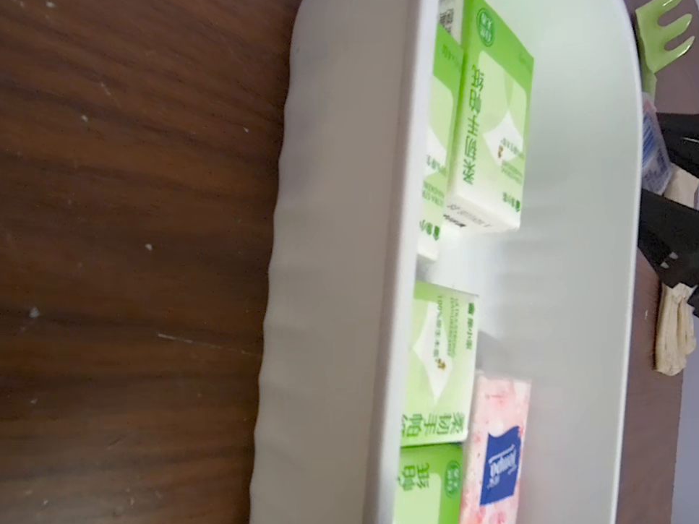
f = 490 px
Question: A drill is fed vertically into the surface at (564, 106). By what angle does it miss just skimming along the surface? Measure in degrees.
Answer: 16 degrees

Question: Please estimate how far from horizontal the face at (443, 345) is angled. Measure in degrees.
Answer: 2 degrees

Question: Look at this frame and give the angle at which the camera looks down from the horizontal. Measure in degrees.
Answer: 44 degrees

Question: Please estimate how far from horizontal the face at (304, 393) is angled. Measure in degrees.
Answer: 78 degrees

